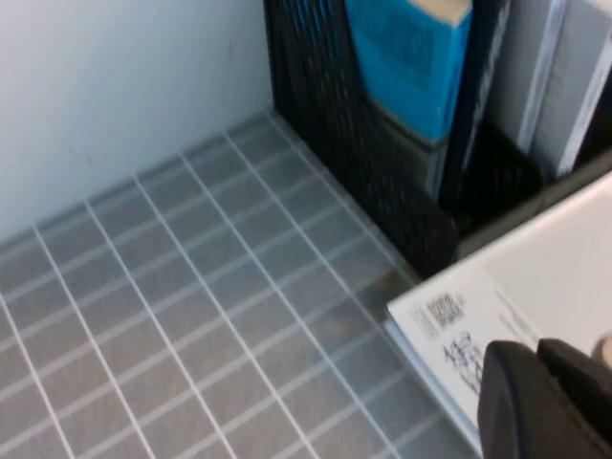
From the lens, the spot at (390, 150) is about 46.8 cm away.
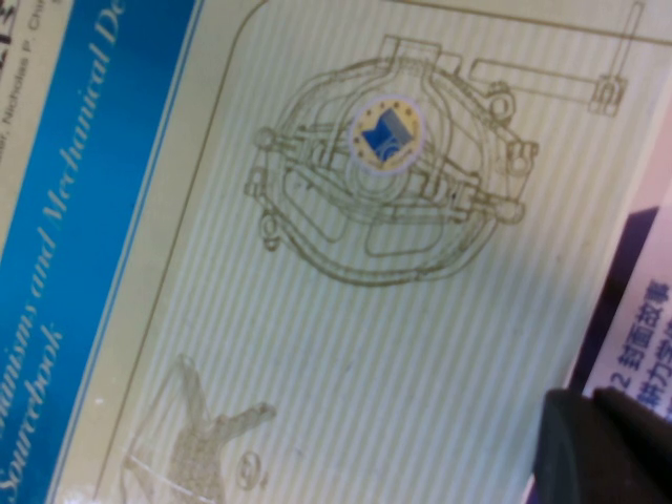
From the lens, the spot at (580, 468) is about 8.9 cm away.
